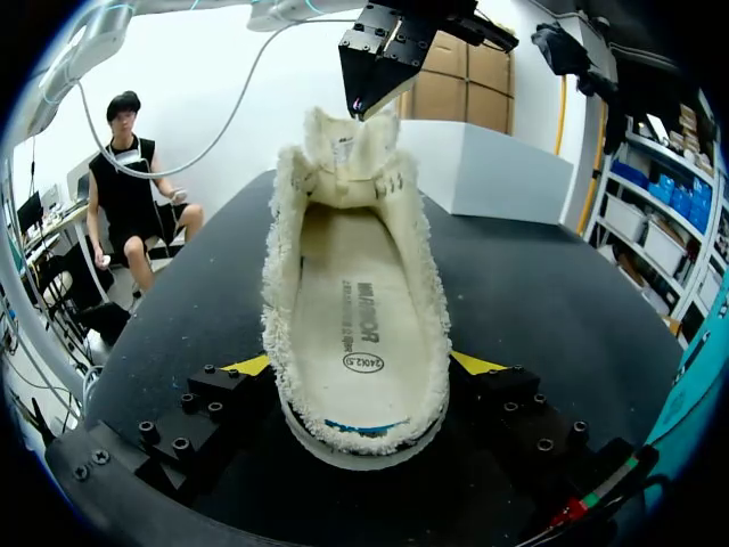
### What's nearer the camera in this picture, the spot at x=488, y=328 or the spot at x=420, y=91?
The spot at x=488, y=328

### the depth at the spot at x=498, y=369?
80 mm

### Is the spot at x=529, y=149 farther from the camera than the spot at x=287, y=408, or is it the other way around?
The spot at x=529, y=149

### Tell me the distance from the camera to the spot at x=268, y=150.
1266 mm

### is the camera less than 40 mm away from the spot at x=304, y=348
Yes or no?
No

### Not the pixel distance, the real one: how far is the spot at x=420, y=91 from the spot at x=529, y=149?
1119 mm

